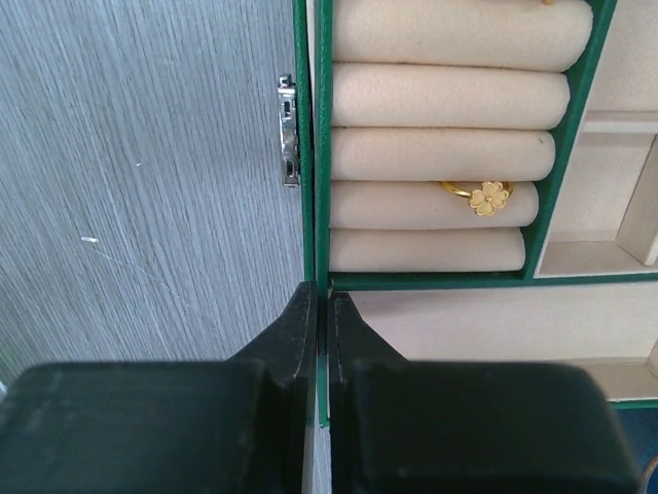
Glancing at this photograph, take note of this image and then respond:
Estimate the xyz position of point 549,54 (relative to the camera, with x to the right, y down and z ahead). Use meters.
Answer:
(0.061, -0.053, 0.110)

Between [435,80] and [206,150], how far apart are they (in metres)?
0.118

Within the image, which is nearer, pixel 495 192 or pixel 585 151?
pixel 495 192

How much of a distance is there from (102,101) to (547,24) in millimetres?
175

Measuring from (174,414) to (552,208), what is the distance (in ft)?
0.440

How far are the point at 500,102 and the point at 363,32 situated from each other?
44 mm

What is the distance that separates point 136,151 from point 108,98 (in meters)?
0.025

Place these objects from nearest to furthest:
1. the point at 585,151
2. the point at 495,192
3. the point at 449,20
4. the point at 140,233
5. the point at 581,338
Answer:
the point at 449,20
the point at 495,192
the point at 585,151
the point at 581,338
the point at 140,233

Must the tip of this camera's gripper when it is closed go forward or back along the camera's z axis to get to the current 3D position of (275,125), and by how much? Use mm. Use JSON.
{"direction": "forward", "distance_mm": 35}

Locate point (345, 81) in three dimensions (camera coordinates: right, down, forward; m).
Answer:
(0.004, -0.044, 0.107)

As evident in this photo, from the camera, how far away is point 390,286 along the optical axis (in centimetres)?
13.7

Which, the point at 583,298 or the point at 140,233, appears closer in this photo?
the point at 583,298

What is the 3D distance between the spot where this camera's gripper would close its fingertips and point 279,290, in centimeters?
8.7

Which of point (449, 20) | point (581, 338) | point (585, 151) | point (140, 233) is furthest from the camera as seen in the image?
point (140, 233)

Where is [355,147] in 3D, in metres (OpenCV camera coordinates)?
(0.007, -0.028, 0.115)

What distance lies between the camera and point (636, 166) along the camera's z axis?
0.500 ft

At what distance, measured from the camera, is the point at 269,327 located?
0.099m

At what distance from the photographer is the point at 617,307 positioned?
16.6 centimetres

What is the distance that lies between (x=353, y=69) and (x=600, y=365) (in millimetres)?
173

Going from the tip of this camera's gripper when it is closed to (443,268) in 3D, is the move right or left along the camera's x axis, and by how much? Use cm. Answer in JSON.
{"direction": "right", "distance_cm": 4.2}

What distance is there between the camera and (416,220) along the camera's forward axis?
0.129 metres

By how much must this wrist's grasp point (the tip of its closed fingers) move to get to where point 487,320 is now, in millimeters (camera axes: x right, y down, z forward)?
(68, 13, 17)

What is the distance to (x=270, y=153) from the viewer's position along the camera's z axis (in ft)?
0.628

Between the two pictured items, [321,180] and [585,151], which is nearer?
[321,180]

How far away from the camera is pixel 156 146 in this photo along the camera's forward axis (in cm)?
18.8

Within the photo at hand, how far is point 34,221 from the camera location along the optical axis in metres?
0.207

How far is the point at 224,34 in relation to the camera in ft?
0.543
